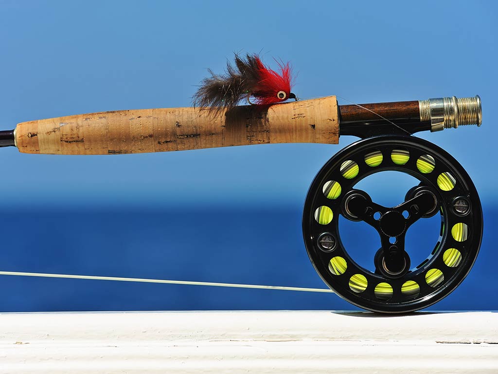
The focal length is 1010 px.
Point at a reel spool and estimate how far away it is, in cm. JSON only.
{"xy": [394, 225], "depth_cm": 55.7}
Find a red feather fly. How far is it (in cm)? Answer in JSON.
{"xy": [245, 85], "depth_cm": 56.0}
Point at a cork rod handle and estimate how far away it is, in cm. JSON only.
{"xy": [182, 128], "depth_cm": 56.6}
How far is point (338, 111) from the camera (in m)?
0.560
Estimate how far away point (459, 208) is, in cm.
55.7
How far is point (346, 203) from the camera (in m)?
0.558
